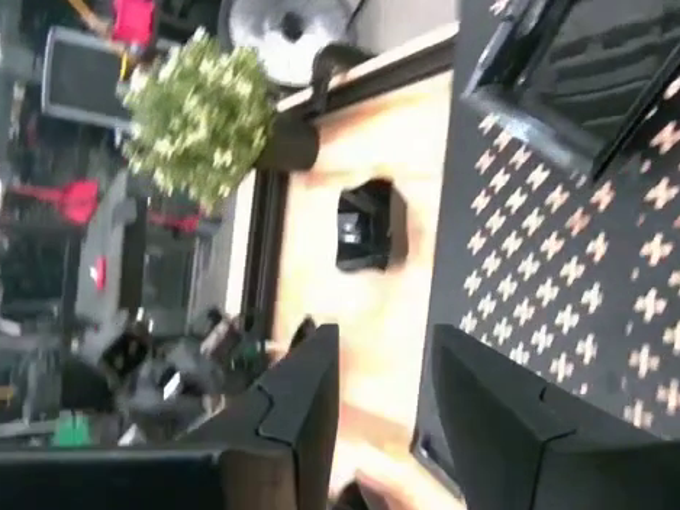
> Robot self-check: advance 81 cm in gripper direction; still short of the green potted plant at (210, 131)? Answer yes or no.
No
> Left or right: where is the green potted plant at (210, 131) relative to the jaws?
Left
